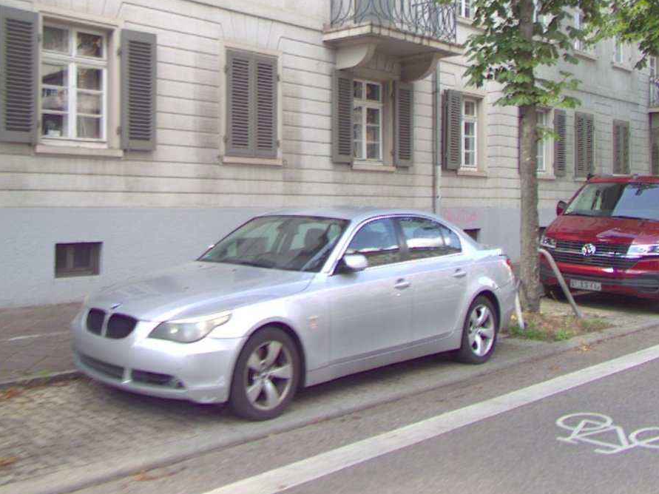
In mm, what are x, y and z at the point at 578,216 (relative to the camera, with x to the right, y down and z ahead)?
(3761, -481, 12155)

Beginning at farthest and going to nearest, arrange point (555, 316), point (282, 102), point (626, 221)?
1. point (282, 102)
2. point (626, 221)
3. point (555, 316)

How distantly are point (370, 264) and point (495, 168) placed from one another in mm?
11739

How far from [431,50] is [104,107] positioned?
7104 millimetres

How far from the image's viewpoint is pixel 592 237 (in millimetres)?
11473

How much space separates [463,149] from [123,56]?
9409 mm

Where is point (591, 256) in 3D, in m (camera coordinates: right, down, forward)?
(4.09, 0.11, 12.67)

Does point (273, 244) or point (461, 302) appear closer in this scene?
point (273, 244)

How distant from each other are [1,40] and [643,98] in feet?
68.2

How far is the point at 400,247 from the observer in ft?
25.0

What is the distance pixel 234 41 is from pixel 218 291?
7400mm

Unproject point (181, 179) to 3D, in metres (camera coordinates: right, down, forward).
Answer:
(-2.25, -0.98, 10.96)

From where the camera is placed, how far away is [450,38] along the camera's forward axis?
16.6 meters

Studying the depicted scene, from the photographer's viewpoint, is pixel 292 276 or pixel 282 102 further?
pixel 282 102

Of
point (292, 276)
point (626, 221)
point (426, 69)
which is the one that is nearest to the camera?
point (292, 276)

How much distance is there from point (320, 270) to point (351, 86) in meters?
8.69

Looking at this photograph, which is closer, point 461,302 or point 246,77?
point 461,302

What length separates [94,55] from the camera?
10.2 meters

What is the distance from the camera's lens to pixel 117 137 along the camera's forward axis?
10057mm

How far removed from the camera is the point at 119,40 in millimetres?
9963

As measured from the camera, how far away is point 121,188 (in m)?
10.2

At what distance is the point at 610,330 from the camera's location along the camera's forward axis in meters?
9.66

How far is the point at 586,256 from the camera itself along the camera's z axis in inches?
500
